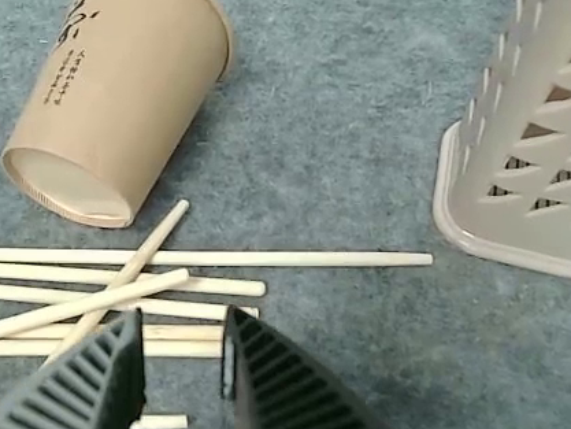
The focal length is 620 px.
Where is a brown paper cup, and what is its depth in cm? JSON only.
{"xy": [144, 47], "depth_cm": 21.3}
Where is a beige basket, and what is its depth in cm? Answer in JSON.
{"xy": [542, 188], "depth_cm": 18.9}
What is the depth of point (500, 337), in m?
0.208
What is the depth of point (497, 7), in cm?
29.7
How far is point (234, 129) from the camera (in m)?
0.262
